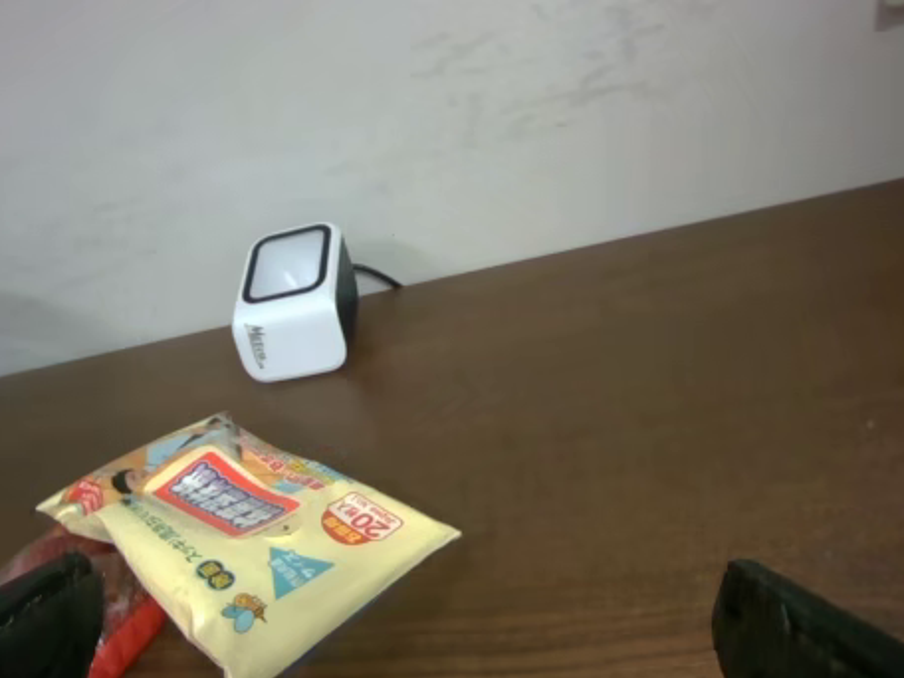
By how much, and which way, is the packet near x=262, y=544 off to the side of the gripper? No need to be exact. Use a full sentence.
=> Measured left/right from the fingertips, the packet near x=262, y=544 sits 7 cm to the left.
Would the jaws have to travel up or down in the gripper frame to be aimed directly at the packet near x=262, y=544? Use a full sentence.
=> To aim directly at the packet near x=262, y=544, the end effector must shift, in its own frame, down.
